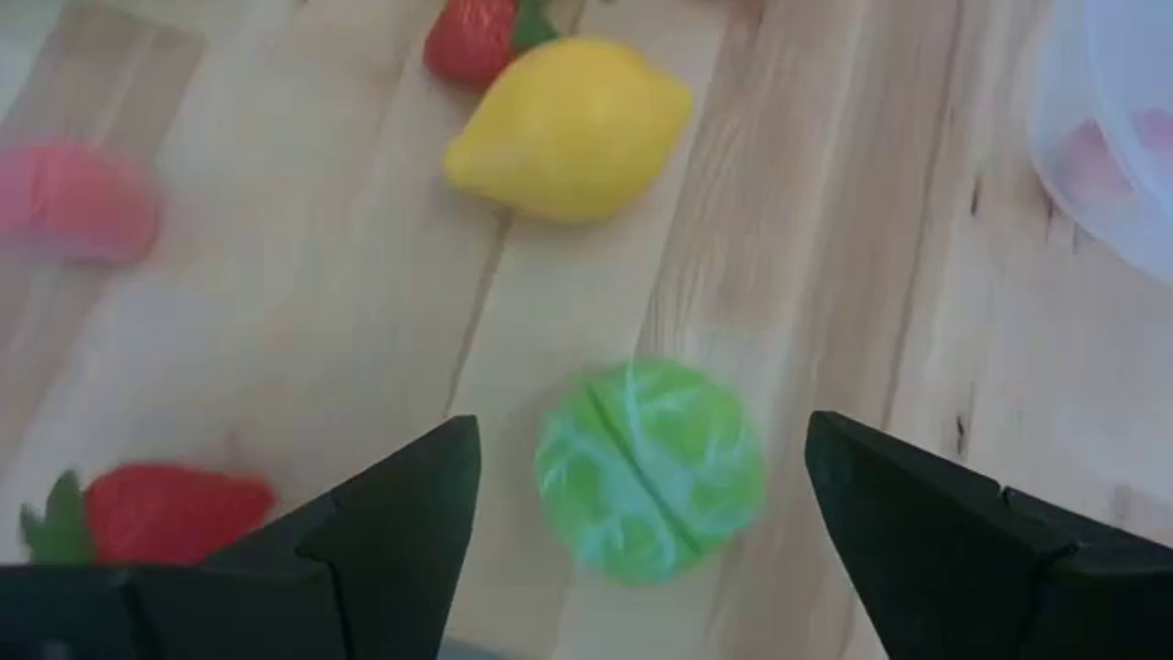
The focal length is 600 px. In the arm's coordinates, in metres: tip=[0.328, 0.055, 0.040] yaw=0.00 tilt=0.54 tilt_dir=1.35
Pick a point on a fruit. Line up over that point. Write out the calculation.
Fruit: at (649, 466)
Going straight down, the gripper lands at: (629, 435)
Offset right in the picture ~ 0.004 m
Offset up in the picture ~ -0.006 m
Picture right, in the arm's axes = (cos(yaw), sin(yaw)) = (cos(0.00), sin(0.00)) = (1.000, 0.000)
Picture up, in the arm's axes = (-sin(yaw), cos(yaw)) = (0.000, 1.000)
Move = offset right * picture right + offset up * picture up = 0.004 * (1.000, 0.000) + (-0.006) * (0.000, 1.000) = (0.004, -0.006) m
Goal = tip + move = (0.328, 0.055) + (0.004, -0.006) = (0.332, 0.049) m
Length of the move = sqrt(0.004**2 + (-0.006)**2) = 0.007 m
Already lined up (within 0.02 m)? 0.007 < 0.02, so yes
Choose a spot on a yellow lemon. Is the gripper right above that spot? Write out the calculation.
Yellow lemon: at (559, 153)
Going straight down, the gripper lands at: (629, 435)
Offset right in the picture ~ -0.015 m
Offset up in the picture ~ 0.064 m
Picture right, in the arm's axes = (cos(yaw), sin(yaw)) = (cos(0.00), sin(0.00)) = (1.000, 0.000)
Picture up, in the arm's axes = (-sin(yaw), cos(yaw)) = (0.000, 1.000)
Move = offset right * picture right + offset up * picture up = -0.015 * (1.000, 0.000) + 0.064 * (0.000, 1.000) = (-0.015, 0.064) m
Goal = tip + move = (0.328, 0.055) + (-0.015, 0.064) = (0.313, 0.119) m
Length of the move = sqrt((-0.015)**2 + 0.064**2) = 0.066 m
Lined up (within 0.02 m)? 0.066 >= 0.02, so no
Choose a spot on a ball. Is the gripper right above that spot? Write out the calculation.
Ball: at (79, 202)
Going straight down, the gripper lands at: (629, 435)
Offset right in the picture ~ -0.124 m
Offset up in the picture ~ 0.051 m
Picture right, in the arm's axes = (cos(yaw), sin(yaw)) = (cos(0.00), sin(0.00)) = (1.000, 0.000)
Picture up, in the arm's axes = (-sin(yaw), cos(yaw)) = (0.000, 1.000)
Move = offset right * picture right + offset up * picture up = -0.124 * (1.000, 0.000) + 0.051 * (0.000, 1.000) = (-0.124, 0.051) m
Goal = tip + move = (0.328, 0.055) + (-0.124, 0.051) = (0.204, 0.106) m
Length of the move = sqrt((-0.124)**2 + 0.051**2) = 0.134 m
Lined up (within 0.02 m)? 0.134 >= 0.02, so no
